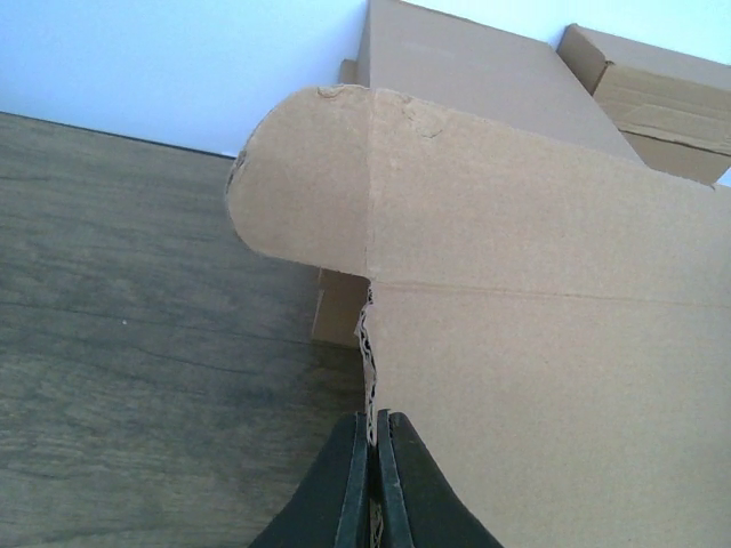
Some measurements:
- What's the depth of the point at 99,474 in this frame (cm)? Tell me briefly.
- Along the camera's viewing axis, the point at 99,474 is 25.8 cm out.
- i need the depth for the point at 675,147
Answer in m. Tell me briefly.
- The camera sees the point at 675,147 at a depth of 0.416 m.
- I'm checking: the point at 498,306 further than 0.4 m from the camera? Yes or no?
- no
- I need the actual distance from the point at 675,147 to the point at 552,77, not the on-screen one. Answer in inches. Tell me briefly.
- The distance from the point at 675,147 to the point at 552,77 is 6.0 in.
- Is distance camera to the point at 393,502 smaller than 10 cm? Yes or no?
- yes
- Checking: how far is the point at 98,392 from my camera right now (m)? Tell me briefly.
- The depth of the point at 98,392 is 0.289 m.
